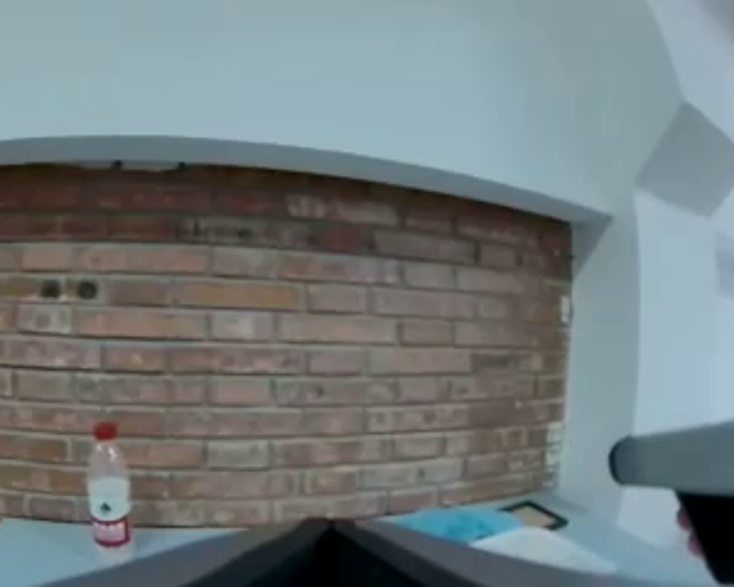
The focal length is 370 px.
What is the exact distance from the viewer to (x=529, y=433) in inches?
32.30

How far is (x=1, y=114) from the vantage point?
15.61 inches

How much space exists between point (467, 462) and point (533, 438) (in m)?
0.20

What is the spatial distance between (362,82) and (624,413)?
85.2cm

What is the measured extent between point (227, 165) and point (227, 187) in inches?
1.73

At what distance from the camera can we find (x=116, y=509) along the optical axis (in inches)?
16.23

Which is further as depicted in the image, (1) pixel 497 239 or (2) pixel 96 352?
(1) pixel 497 239

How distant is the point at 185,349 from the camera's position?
0.59 metres

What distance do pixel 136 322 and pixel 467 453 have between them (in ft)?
2.35

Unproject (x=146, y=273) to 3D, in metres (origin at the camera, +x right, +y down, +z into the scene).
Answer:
(-0.382, -0.042, 0.578)

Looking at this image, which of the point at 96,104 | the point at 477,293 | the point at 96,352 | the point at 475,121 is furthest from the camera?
the point at 477,293

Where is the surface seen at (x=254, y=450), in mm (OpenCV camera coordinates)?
(-201, 284, 607)

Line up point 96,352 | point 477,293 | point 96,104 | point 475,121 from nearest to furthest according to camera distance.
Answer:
1. point 96,104
2. point 96,352
3. point 475,121
4. point 477,293

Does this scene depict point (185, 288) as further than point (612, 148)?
No

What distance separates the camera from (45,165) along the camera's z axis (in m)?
0.53

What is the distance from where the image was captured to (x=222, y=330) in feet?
2.01

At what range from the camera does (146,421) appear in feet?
1.80

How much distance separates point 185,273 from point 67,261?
21.9 cm

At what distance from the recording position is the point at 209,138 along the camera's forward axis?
0.51 meters

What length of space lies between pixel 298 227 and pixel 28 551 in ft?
2.44

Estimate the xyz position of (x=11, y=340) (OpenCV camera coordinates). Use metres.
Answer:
(-0.626, 0.066, 0.477)

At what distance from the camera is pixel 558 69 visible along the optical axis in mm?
780

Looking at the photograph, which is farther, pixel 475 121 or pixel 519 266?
pixel 519 266
